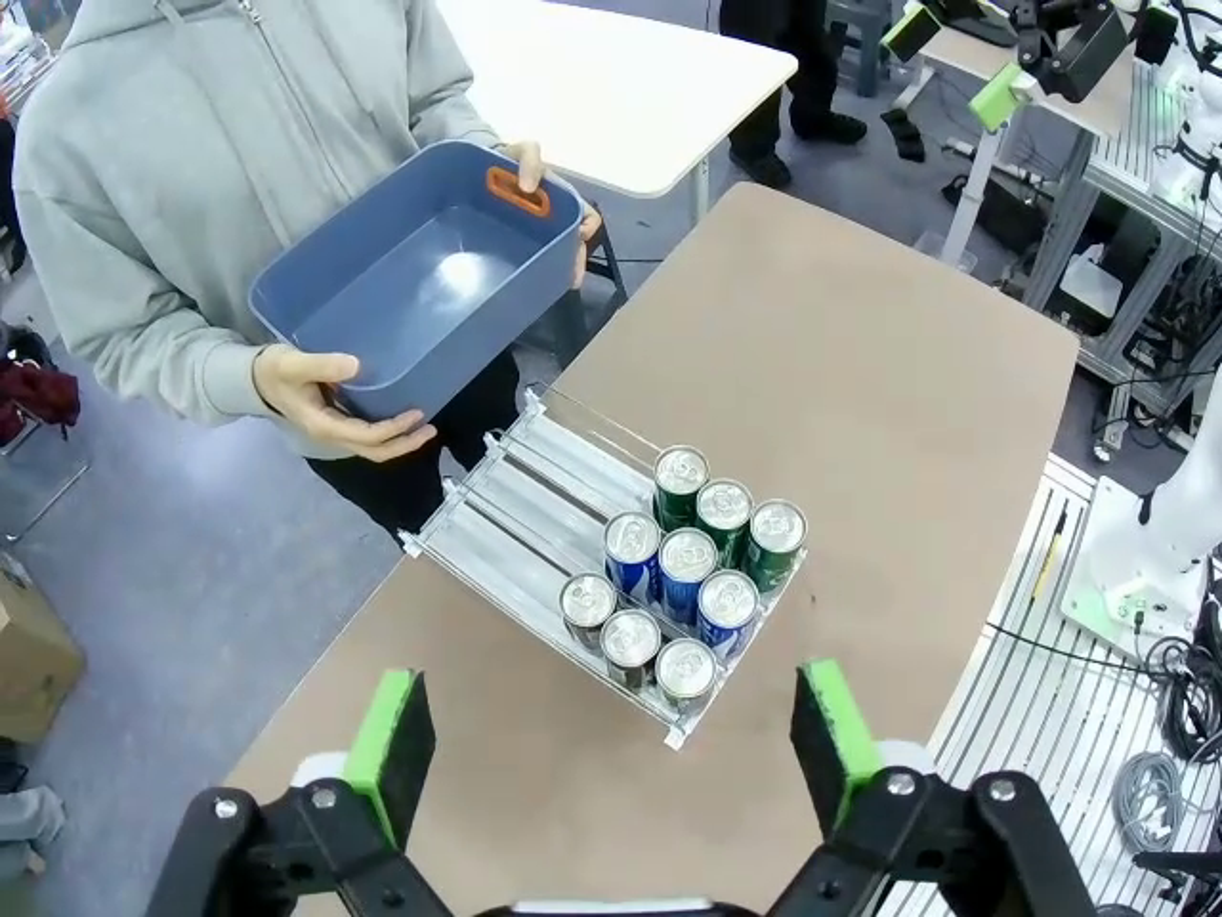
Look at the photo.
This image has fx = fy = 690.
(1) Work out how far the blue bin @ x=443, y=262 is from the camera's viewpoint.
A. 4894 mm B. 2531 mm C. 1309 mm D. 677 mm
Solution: D. 677 mm
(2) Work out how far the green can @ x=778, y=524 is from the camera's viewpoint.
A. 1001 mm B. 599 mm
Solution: B. 599 mm
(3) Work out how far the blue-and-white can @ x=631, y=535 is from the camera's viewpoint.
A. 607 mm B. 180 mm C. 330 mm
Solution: A. 607 mm
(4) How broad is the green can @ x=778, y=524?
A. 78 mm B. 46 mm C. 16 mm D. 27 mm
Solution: B. 46 mm
